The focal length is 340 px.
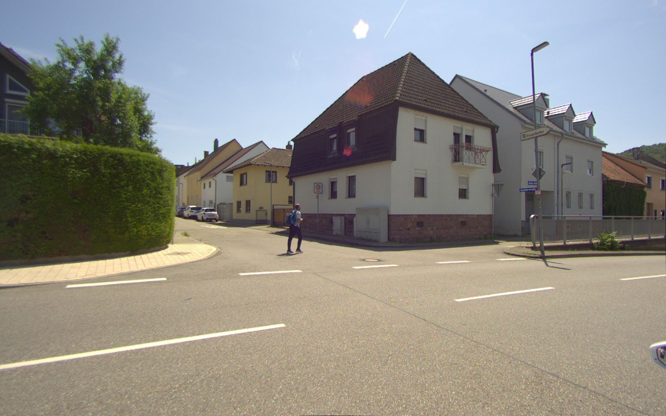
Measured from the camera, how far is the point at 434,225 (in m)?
19.2

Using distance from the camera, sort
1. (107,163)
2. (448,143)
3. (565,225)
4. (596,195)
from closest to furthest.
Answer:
(107,163) → (565,225) → (448,143) → (596,195)

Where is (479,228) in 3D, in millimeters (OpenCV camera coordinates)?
(9060, 1095, 21491)

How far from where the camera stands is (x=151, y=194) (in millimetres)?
10684

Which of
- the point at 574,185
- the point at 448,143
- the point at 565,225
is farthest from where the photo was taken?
the point at 574,185

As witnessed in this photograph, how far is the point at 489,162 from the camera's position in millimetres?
22014

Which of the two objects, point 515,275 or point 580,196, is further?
point 580,196

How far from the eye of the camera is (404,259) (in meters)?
10.9

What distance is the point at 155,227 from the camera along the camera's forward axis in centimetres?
1088

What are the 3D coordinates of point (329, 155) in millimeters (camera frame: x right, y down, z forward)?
(-380, -3393, 21726)

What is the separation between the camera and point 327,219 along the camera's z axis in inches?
862

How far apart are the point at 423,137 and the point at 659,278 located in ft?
39.5

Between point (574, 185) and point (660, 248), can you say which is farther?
point (574, 185)

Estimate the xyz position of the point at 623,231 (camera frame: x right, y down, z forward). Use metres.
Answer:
(16.45, 1.15, 19.53)

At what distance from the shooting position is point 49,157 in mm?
7855

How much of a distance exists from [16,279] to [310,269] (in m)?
5.64

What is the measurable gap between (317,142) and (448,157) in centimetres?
858

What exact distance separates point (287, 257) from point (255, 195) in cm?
2313

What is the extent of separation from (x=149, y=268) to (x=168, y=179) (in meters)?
4.77

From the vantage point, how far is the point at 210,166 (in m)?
50.8

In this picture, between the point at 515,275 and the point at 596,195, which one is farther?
the point at 596,195

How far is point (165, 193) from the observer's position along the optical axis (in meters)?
11.5

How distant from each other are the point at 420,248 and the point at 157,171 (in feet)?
34.3
